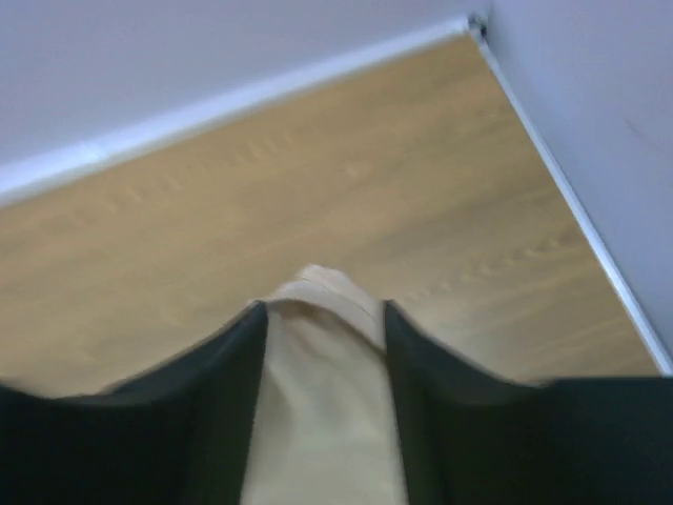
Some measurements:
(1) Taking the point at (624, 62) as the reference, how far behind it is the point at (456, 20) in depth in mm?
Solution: ~175 millimetres
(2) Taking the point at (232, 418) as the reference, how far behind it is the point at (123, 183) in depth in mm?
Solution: ~419 millimetres
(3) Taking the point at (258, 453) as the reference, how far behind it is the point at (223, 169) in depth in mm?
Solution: ~105 millimetres
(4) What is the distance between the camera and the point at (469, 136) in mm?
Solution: ~480 millimetres
